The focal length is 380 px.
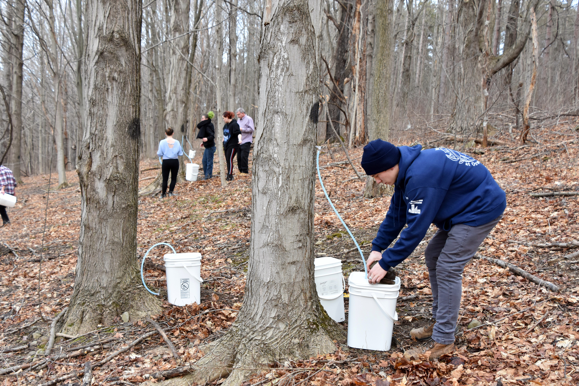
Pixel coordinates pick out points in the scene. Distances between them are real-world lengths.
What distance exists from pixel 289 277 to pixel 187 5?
1087 centimetres

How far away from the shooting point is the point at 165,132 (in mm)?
10008

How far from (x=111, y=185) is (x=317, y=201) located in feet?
15.5

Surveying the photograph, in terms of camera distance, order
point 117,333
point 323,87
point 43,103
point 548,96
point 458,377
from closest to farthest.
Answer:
point 458,377, point 117,333, point 548,96, point 323,87, point 43,103

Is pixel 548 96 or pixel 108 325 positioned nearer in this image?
pixel 108 325

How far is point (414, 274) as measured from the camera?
13.7 feet

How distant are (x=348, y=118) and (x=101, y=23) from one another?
33.4 feet

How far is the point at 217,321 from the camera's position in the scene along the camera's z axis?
3.57m

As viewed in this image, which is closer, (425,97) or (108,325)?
(108,325)

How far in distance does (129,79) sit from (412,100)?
16566 mm

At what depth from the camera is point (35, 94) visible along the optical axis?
20000 millimetres

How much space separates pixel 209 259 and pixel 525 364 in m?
3.97

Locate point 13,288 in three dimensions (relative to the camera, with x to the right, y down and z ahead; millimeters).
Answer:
(-3755, 1296, 5164)

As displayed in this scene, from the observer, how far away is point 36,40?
17969mm

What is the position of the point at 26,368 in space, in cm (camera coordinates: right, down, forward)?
(-217, 144, 312)

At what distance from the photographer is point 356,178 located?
8875mm

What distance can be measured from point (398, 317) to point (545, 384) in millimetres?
1299

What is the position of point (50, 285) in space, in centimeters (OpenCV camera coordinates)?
(-318, 123, 504)

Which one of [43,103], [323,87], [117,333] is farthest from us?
[43,103]

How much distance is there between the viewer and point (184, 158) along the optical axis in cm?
1850

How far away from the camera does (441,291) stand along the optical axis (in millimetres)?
2691

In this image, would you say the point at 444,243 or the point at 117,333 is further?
the point at 117,333

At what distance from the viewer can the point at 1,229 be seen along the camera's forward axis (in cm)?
909
